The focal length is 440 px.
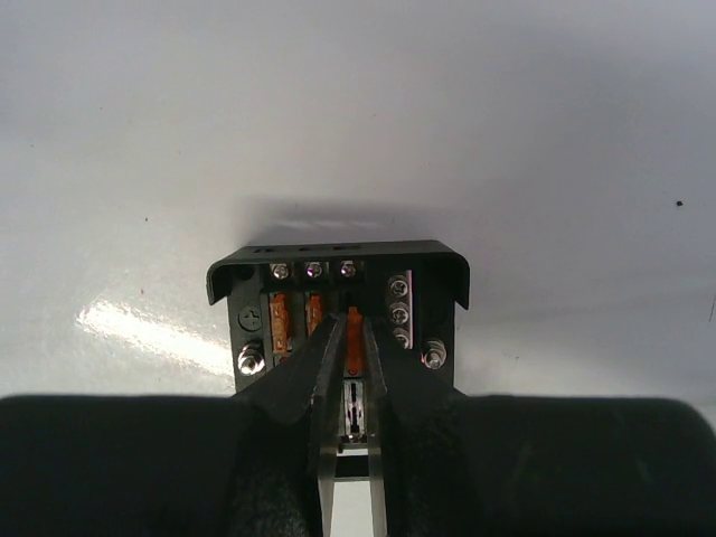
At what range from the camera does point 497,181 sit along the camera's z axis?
0.17 m

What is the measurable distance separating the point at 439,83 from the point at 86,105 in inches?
5.21

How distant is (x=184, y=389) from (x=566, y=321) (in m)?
0.17

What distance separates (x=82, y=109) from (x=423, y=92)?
5.05 inches

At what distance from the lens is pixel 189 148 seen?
16.7cm

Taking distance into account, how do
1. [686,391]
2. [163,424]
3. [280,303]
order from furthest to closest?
1. [686,391]
2. [280,303]
3. [163,424]

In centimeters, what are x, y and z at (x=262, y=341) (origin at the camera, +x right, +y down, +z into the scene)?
(-3.6, 2.6, 16.0)

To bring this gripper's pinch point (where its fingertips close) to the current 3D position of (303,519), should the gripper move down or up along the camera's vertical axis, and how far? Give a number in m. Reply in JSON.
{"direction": "down", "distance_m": 0.025}

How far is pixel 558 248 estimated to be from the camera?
0.18m

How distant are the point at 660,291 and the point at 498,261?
7.2 centimetres

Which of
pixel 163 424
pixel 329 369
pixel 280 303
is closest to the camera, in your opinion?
pixel 163 424

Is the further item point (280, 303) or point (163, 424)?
point (280, 303)

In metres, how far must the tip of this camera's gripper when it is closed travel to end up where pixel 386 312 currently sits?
0.02

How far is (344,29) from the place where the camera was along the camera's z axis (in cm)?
15.9

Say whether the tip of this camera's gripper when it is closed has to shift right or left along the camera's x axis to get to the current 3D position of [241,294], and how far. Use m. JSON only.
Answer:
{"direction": "left", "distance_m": 0.038}

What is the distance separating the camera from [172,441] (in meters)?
0.03

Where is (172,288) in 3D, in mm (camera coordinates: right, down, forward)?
(-77, 7, 178)

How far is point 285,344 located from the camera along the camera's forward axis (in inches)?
6.16

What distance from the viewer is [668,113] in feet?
0.55

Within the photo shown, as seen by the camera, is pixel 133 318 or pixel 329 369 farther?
pixel 133 318

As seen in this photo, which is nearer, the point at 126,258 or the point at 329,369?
the point at 329,369

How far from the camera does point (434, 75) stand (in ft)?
0.54

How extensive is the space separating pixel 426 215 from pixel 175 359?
0.396ft

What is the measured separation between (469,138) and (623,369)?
0.400 feet

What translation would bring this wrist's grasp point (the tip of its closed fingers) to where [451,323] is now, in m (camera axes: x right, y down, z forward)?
(0.039, 0.001, 0.013)

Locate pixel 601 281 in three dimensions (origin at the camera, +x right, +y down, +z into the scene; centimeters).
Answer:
(10.0, 0.4, 18.2)

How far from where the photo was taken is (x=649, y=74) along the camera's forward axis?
16.5 centimetres
